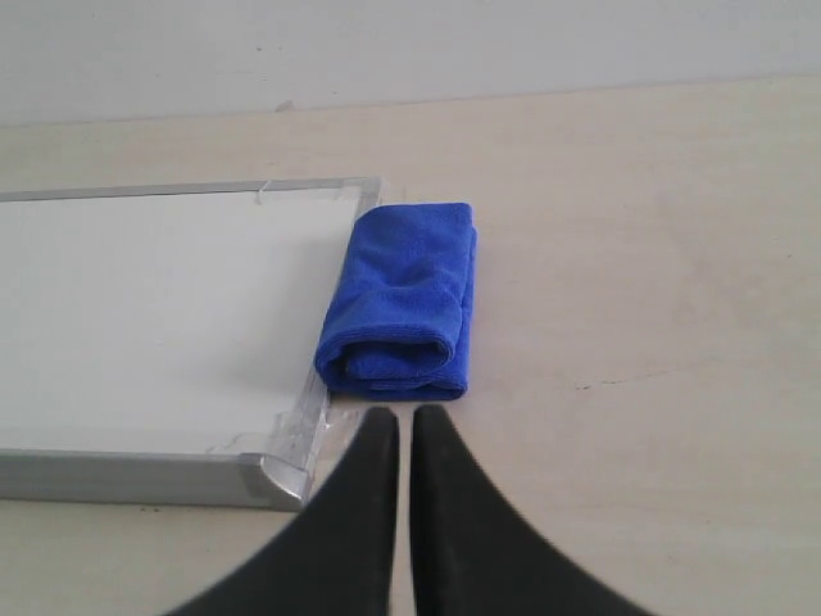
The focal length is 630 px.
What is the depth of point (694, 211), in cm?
45.5
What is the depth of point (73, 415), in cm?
35.8
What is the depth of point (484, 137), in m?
0.586
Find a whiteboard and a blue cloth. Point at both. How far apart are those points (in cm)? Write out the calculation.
Whiteboard: at (160, 313), depth ≈ 42.3 cm
Blue cloth: at (394, 340), depth ≈ 32.9 cm
Offset in the image plane ≈ 15.8 cm
Depth offset = 42.3 − 32.9 = 9.4 cm
Distance = √(offset in the image plane² + depth offset²) = √(15.8² + 9.4²) = 18.4 cm
